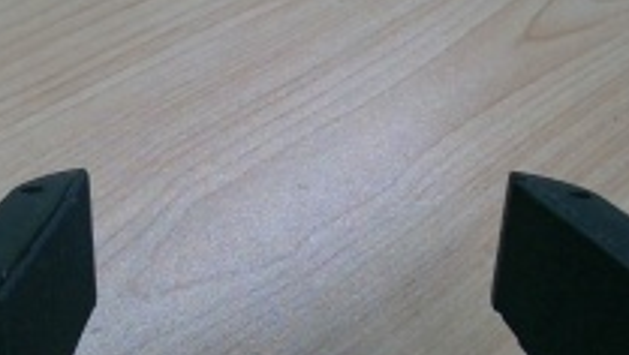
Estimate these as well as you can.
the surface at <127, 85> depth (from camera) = 16.1 centimeters
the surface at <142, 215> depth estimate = 13.9 centimeters
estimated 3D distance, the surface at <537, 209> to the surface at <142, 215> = 8.2 centimeters
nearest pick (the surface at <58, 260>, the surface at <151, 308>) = The surface at <58, 260>
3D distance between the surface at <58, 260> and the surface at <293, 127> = 8.7 centimeters
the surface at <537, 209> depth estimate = 9.1 centimeters
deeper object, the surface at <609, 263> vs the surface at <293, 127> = The surface at <293, 127>
